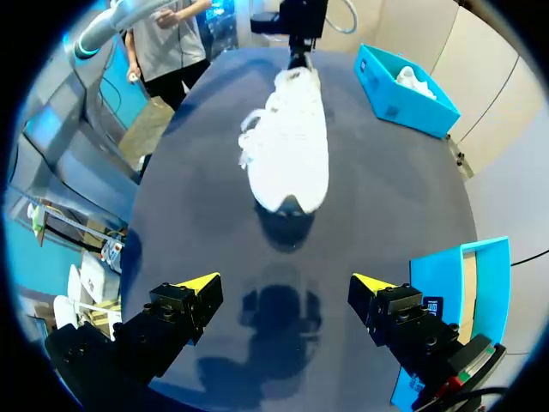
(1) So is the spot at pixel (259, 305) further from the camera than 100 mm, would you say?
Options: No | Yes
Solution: Yes
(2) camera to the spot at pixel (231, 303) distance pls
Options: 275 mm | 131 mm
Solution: 275 mm
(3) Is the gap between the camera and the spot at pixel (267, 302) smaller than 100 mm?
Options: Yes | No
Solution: No
